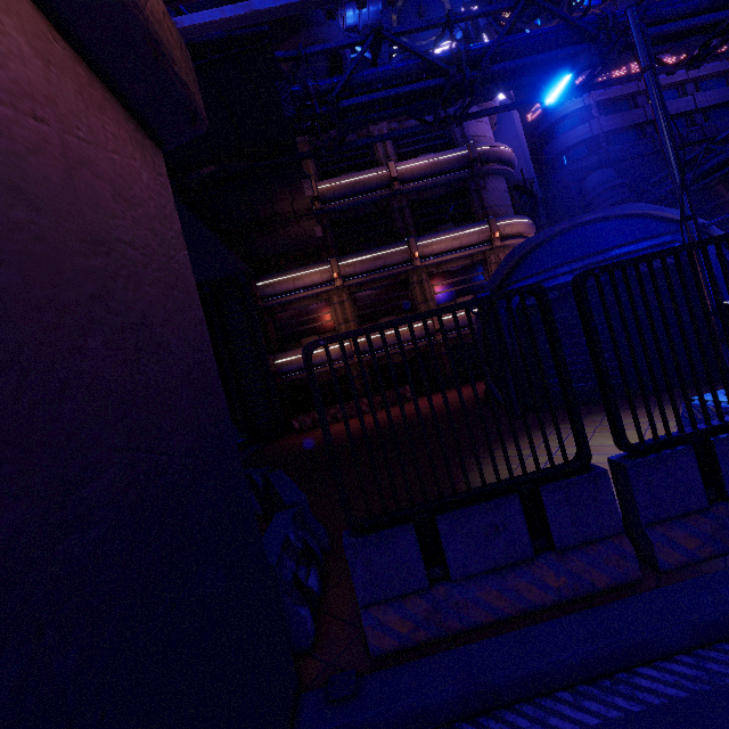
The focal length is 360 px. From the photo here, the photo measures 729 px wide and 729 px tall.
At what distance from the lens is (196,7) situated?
1981 centimetres

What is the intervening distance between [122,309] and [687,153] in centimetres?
4084

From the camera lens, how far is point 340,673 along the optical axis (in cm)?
302

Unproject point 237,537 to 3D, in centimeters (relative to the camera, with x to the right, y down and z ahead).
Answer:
(-91, 123, 260)

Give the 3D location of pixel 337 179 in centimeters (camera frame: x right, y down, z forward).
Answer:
(-160, -1104, 2175)

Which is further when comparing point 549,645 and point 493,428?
point 493,428

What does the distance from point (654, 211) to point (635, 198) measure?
23.6m

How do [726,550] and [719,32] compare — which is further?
[719,32]

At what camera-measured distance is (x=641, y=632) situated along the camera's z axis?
8.87 ft

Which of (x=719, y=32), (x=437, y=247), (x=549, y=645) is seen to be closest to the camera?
(x=549, y=645)

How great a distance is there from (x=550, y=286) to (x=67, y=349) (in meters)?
10.4

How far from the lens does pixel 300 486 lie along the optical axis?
9172mm

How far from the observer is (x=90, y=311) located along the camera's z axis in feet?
5.51

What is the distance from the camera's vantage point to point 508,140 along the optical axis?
31.4 m

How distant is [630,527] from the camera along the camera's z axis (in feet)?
11.5

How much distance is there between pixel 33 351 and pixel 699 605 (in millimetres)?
4480

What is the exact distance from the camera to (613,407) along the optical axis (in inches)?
135

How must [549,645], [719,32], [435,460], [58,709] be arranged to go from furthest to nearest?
[719,32] > [435,460] > [549,645] > [58,709]

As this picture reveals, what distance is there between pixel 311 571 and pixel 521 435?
20.2ft

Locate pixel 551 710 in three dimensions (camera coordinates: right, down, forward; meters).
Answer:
(1.27, 2.35, 2.47)

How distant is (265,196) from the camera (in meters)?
14.6

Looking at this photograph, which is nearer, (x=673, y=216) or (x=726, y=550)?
(x=726, y=550)

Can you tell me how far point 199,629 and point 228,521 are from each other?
71 cm
